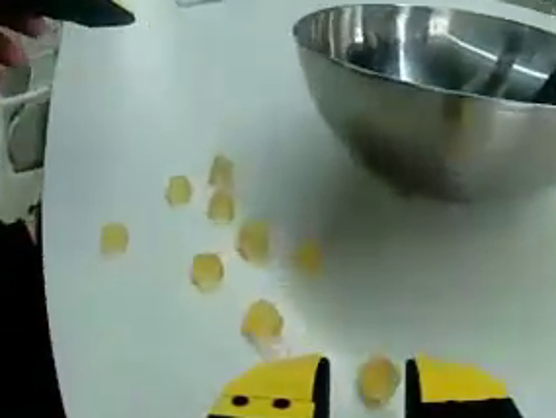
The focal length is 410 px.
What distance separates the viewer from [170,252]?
195 millimetres

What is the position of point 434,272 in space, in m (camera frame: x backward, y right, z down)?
(-0.175, 0.069, 0.030)

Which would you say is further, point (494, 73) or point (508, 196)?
point (494, 73)

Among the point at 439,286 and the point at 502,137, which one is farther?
the point at 439,286

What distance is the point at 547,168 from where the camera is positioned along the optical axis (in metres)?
0.139

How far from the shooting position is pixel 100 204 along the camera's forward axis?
0.751 ft

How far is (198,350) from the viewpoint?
0.151 meters

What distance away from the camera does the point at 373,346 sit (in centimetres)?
14.7

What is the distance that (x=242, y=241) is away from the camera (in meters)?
0.201

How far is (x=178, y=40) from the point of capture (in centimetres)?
54.4

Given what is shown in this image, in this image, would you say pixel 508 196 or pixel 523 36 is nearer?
pixel 508 196

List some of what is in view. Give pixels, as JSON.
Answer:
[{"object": "stainless steel bowl", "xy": [469, 92]}]

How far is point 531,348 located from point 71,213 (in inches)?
9.55

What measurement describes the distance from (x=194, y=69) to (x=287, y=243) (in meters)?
0.294

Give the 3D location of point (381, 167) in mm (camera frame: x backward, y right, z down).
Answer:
(-189, 49, -20)

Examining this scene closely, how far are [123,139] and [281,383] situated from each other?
24.7cm

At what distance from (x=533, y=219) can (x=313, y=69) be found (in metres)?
0.145

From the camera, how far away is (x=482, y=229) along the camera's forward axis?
0.194 m
